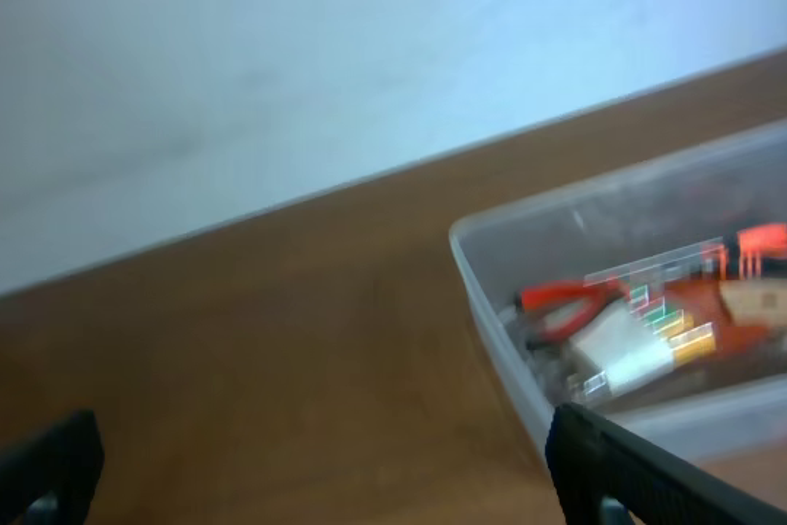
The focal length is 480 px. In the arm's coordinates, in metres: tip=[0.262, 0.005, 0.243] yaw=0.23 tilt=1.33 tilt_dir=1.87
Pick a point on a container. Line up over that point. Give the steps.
Container: at (710, 190)
Spot straight below the gripper: below the picture
Offset right in the picture ≈ 0.262 m
Offset up in the picture ≈ 0.271 m
Picture right, in the arm's axes = (cos(yaw), sin(yaw)) = (cos(0.23), sin(0.23)) = (0.974, 0.228)
Picture up, in the arm's axes = (-sin(yaw), cos(yaw)) = (-0.228, 0.974)
Move = offset right × picture right + offset up × picture up = 0.262 × (0.974, 0.228) + 0.271 × (-0.228, 0.974) = (0.193, 0.324) m
Target = tip + move = (0.262, 0.005) + (0.193, 0.324) = (0.455, 0.329) m
Distance to move = √(0.193² + 0.324²) = 0.377 m
Lined up already (within 0.02 m)? 0.377 ≥ 0.02, so no
